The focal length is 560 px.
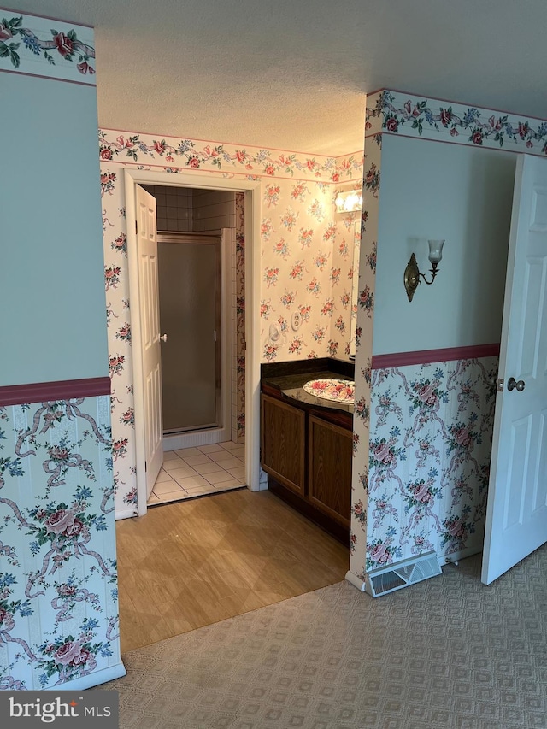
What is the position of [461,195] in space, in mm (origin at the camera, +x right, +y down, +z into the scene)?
(881, -795, 2648)

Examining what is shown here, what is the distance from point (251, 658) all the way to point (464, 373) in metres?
1.64

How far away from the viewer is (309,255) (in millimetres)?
3820

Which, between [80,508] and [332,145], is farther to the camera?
[332,145]

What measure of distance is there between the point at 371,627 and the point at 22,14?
2.58 m

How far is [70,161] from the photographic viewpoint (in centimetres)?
182

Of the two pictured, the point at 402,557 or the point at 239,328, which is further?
the point at 239,328

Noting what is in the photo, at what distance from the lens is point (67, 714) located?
1.91 meters

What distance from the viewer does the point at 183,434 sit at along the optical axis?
4.78 metres

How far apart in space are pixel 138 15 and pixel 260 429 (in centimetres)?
264

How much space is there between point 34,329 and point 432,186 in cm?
180

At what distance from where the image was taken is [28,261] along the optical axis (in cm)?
180

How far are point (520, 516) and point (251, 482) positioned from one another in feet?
5.81

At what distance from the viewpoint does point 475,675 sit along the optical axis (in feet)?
7.02

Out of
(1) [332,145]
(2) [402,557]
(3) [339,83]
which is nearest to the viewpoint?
(3) [339,83]

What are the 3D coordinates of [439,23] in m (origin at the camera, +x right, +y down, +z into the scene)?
(0.49, -1.01, 1.68)

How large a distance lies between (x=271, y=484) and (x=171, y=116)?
2384mm

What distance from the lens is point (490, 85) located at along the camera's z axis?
7.39ft

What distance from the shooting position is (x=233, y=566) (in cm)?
295

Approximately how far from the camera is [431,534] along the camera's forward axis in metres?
2.85

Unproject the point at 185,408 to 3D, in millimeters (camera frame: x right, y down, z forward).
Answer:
(-755, 383, 4863)

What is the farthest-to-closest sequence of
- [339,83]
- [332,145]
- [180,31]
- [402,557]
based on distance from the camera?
[332,145], [402,557], [339,83], [180,31]

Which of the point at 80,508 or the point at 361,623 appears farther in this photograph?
the point at 361,623
